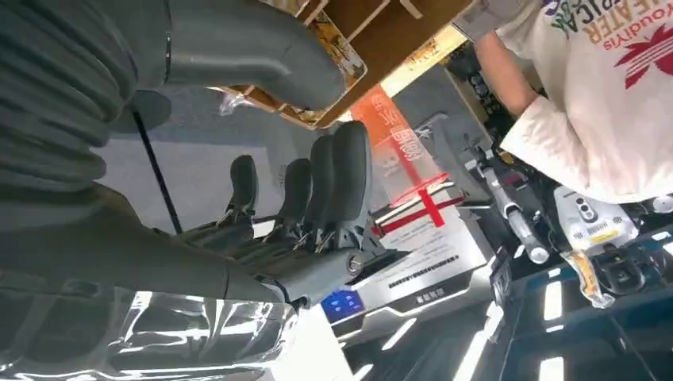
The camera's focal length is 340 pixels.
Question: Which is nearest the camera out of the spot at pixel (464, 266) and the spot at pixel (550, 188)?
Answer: the spot at pixel (550, 188)

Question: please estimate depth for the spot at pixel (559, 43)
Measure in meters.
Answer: 0.77 m

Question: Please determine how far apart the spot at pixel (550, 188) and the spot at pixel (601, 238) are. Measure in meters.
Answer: 0.33 m

